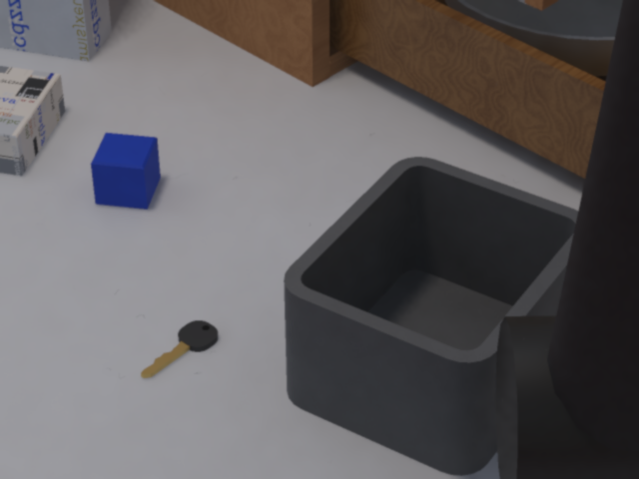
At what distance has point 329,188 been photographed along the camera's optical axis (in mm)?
947

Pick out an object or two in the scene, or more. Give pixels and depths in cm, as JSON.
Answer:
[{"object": "bin", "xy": [433, 284], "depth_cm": 87.5}, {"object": "cube", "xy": [126, 171], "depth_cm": 91.6}]

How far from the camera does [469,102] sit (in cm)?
96.7

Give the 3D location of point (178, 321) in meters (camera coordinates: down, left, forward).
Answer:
(0.043, 0.073, 0.858)

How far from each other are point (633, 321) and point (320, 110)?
496mm

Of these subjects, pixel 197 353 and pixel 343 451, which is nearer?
pixel 343 451

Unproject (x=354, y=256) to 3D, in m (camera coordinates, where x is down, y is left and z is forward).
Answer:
(0.009, -0.018, 0.821)

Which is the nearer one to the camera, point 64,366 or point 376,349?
point 376,349

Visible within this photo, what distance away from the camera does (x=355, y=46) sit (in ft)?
3.345

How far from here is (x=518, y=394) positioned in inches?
23.77

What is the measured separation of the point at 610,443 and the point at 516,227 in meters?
0.244

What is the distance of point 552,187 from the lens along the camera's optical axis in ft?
3.105

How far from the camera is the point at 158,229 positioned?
91.9cm

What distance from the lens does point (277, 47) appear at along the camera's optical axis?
1.036 meters

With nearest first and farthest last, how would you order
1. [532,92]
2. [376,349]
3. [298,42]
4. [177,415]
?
[376,349] → [177,415] → [532,92] → [298,42]

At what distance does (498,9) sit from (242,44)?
165mm

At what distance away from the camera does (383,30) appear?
3.259ft

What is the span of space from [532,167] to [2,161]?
12.08 inches
